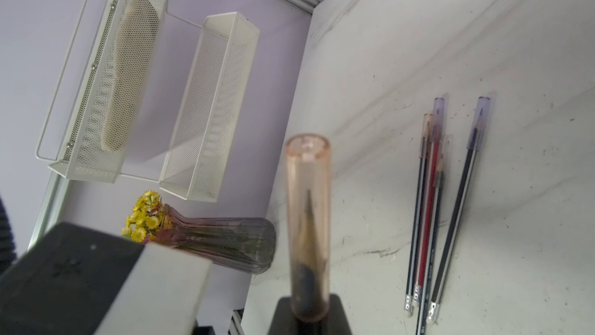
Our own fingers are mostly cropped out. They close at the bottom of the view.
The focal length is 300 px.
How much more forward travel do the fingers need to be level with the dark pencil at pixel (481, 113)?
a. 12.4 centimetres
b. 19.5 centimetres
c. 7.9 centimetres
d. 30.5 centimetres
b

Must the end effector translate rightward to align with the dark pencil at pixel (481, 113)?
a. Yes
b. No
a

